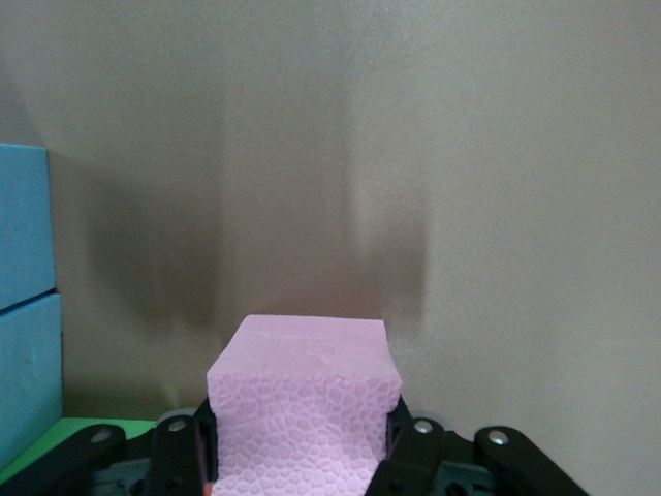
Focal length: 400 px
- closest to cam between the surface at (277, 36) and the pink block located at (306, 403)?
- the pink block located at (306, 403)
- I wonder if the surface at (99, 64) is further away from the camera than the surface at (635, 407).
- no
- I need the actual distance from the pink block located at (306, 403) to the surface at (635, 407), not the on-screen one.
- 16.2 cm
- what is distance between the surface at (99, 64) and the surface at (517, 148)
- 17.1 cm
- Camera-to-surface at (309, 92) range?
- 15.9 cm
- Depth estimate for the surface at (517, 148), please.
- 16.3 cm
